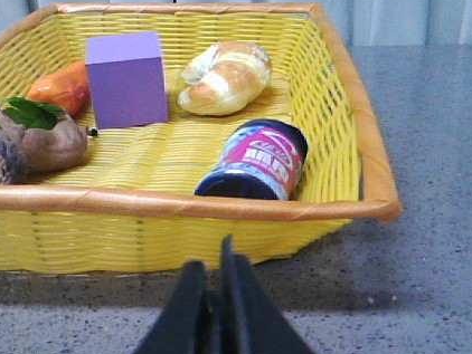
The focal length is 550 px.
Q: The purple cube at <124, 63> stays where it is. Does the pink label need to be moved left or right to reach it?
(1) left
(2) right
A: (1)
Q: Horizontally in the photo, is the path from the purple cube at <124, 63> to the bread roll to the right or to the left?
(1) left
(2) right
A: (2)
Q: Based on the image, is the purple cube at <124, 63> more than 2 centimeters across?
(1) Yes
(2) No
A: (1)
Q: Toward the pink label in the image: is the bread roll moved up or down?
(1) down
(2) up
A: (1)
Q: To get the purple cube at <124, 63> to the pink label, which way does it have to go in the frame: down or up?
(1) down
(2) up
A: (1)
